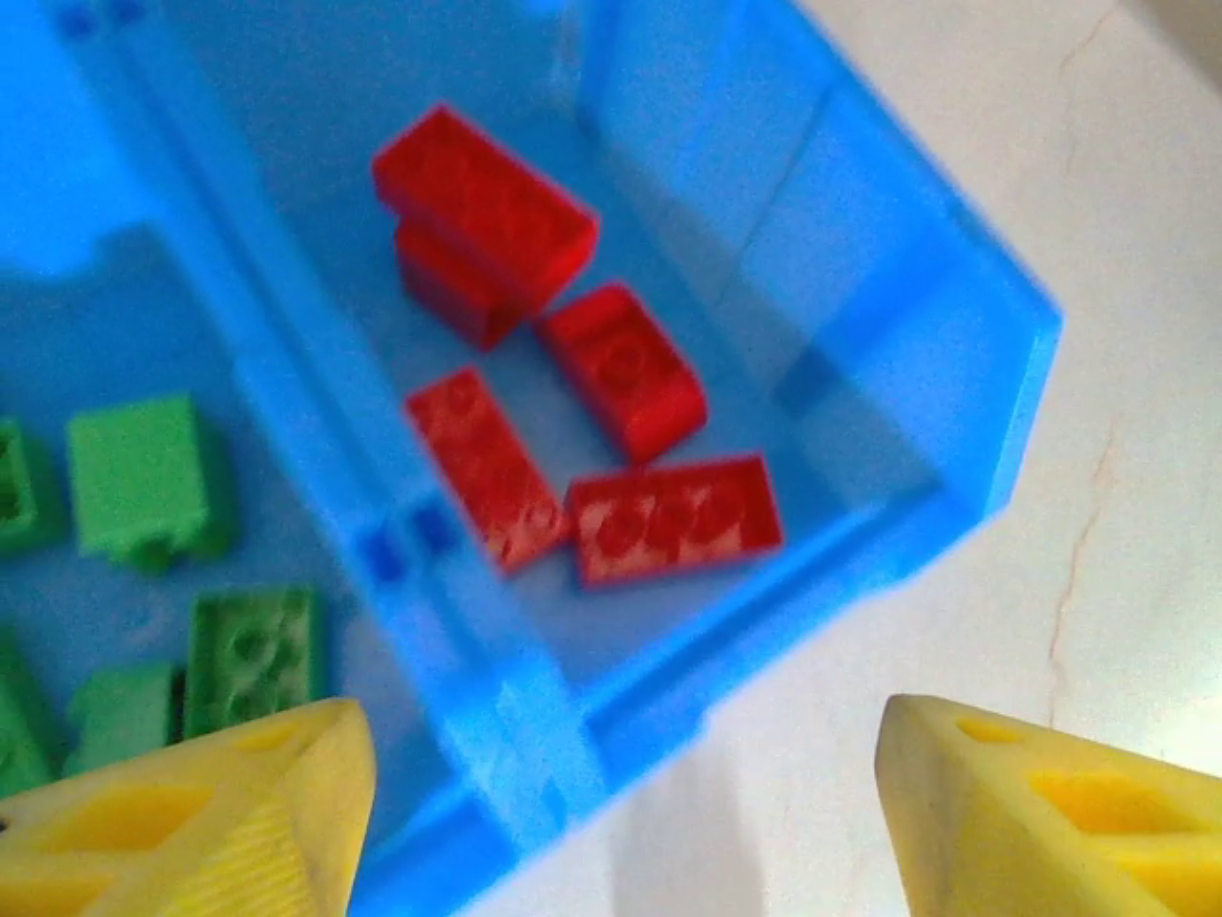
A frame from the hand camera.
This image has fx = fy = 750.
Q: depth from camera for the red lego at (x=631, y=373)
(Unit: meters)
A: 0.246 m.
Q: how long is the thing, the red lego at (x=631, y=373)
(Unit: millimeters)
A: 58 mm.
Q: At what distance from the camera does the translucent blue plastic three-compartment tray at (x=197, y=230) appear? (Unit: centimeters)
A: 14.6 cm.
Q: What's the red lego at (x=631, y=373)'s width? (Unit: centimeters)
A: 3.4 cm.
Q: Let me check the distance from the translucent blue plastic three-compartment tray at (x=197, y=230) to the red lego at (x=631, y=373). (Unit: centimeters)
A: 13.4 cm.
